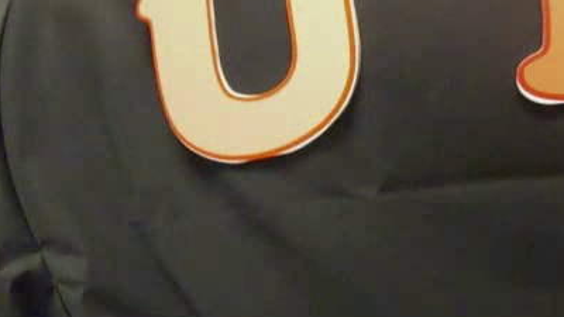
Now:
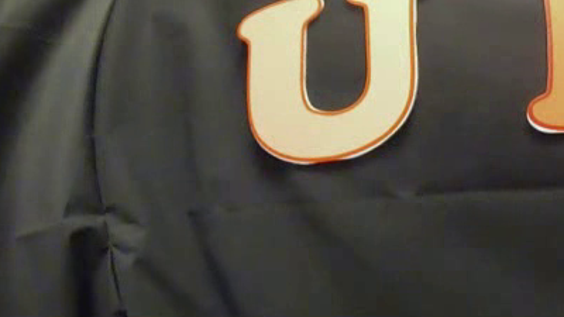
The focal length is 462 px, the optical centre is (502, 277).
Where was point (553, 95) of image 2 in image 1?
[552, 51]
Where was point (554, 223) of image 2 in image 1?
[561, 221]
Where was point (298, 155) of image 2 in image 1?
[228, 153]
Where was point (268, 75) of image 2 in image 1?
[177, 58]
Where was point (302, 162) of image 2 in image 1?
[235, 161]
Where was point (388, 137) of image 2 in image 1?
[332, 121]
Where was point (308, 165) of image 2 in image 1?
[242, 164]
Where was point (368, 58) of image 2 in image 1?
[292, 21]
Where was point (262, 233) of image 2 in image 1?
[211, 245]
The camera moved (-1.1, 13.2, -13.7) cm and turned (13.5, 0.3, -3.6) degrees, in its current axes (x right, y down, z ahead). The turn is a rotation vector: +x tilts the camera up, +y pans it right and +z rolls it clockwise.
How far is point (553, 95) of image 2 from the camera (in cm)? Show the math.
Match in image 1: (552, 51)
Lens distortion: too large to triangulate
Depth by eye ~ 56.0 cm
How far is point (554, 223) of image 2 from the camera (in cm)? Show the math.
Match in image 1: (561, 221)
Lens distortion: too large to triangulate
Depth by eye ~ 61.1 cm
